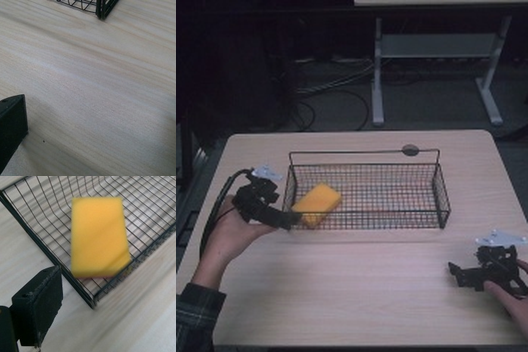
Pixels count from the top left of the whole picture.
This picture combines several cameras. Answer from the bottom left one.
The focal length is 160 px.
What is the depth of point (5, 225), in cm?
23.3
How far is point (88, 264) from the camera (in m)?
0.181
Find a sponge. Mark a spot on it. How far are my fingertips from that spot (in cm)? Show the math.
Where the fingertips would meet: at (121, 274), depth ~ 11.4 cm
Sponge: at (99, 236), depth ~ 19.4 cm
Forward = object depth - fingertip depth = 19.4 - 11.4 = 8.0 cm
Right of the fingertips ~ -2.0 cm
Down from the fingertips ~ -4.1 cm
Total distance = sqrt(forward**2 + right**2 + down**2) = sqrt(8.0**2 + (-2.0)**2 + (-4.1)**2) = 9.2 cm
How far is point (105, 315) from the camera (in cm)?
19.5
